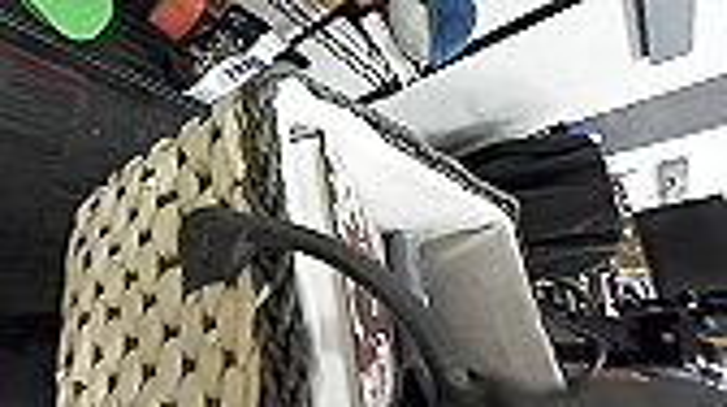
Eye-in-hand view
Which one is farther, camera-wise: the spot at pixel (36,266) or the spot at pixel (183,114)?
[A] the spot at pixel (183,114)
[B] the spot at pixel (36,266)
A
From the camera, how far is the spot at pixel (71,101)?
[A] 12 inches
[B] 6 inches
[C] 3 inches
A
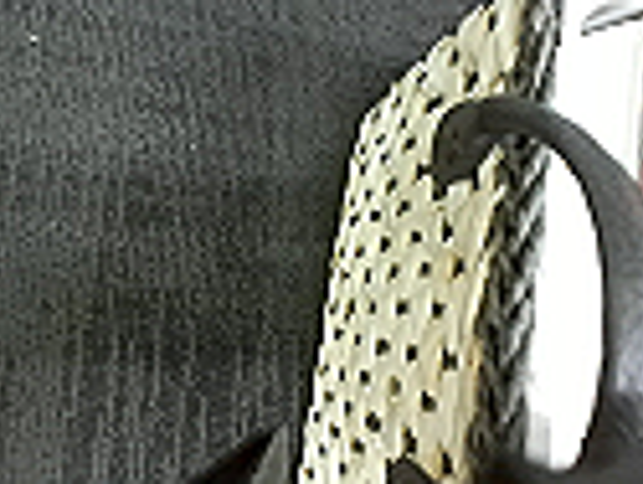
Which one is farther, camera-wise: the spot at pixel (167,321) or the spot at pixel (635,136)?
[A] the spot at pixel (635,136)
[B] the spot at pixel (167,321)
B
From the camera, how far is the spot at pixel (527,182)?
[A] 11 inches
[B] 5 inches
B
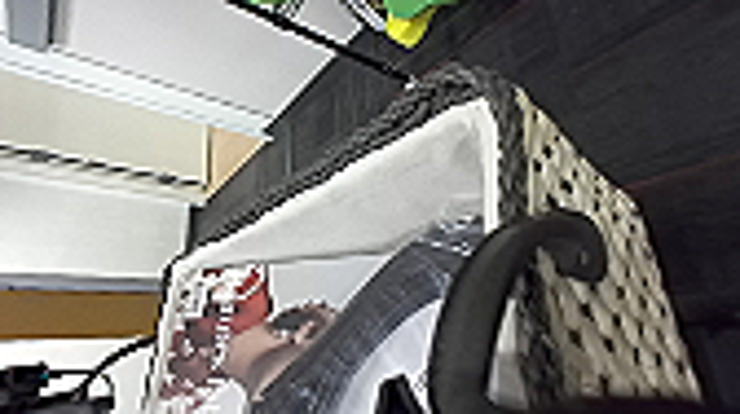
From the camera, how far is the spot at pixel (169,319)?
[A] 4 inches
[B] 8 inches
[C] 26 inches
[D] 14 inches
D
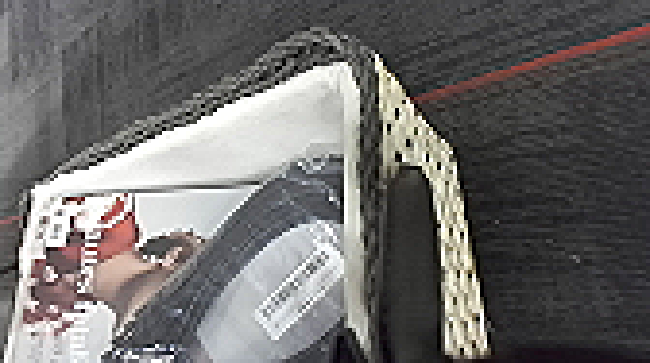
From the camera, how far is the spot at pixel (83,283)?
[A] 3 inches
[B] 12 inches
[C] 6 inches
[D] 1 inch
B
